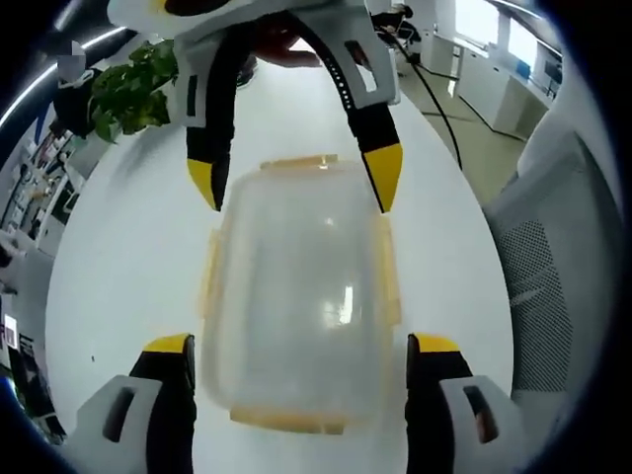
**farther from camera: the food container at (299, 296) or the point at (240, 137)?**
The point at (240, 137) is deeper.

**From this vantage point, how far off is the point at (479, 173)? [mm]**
The point at (479, 173) sits about 1167 mm away.

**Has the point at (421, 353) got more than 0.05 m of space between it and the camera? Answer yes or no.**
Yes

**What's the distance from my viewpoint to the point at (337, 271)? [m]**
Roughly 0.190 m from the viewpoint.

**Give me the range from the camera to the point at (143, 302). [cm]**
I'd estimate 20.7 cm.

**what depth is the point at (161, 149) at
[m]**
I'd estimate 0.386 m.

